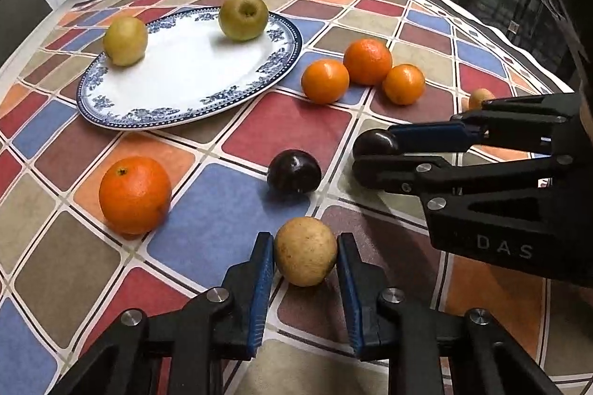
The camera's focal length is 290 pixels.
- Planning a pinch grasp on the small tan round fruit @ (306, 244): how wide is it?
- 0.023 m
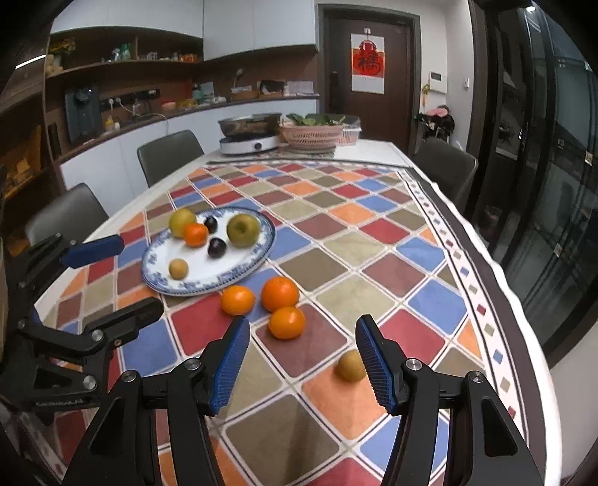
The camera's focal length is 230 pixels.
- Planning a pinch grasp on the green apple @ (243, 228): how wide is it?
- 0.048 m
